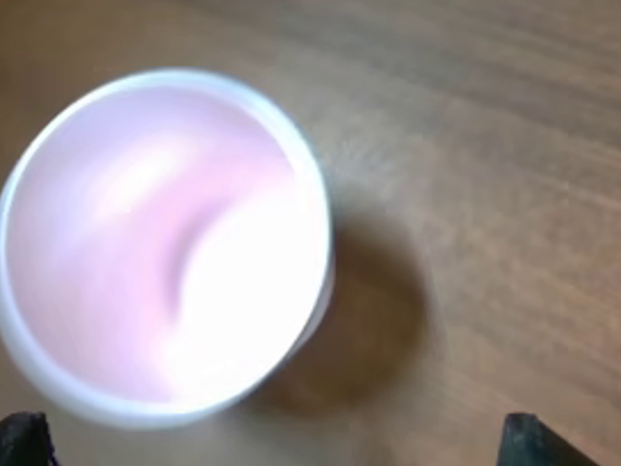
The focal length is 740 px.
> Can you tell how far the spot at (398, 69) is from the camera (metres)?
0.245 m.
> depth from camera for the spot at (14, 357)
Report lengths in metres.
0.253 m.
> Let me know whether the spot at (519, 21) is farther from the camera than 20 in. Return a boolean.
False
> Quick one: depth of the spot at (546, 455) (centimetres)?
8.2 cm.
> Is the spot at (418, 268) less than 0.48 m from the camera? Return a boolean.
True
